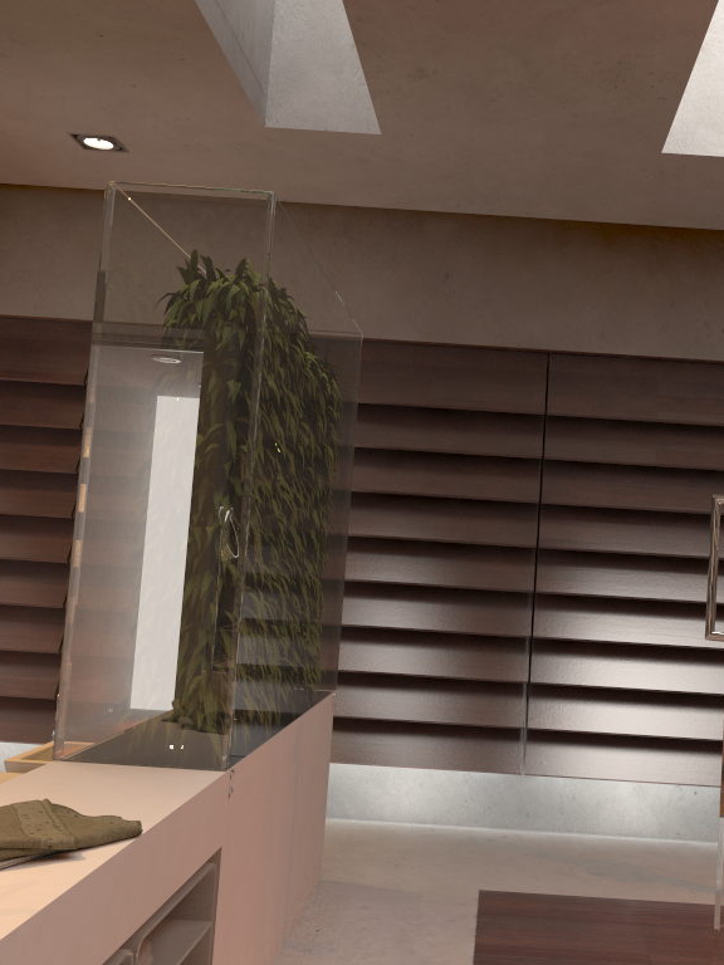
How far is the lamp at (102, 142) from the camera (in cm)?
407.5
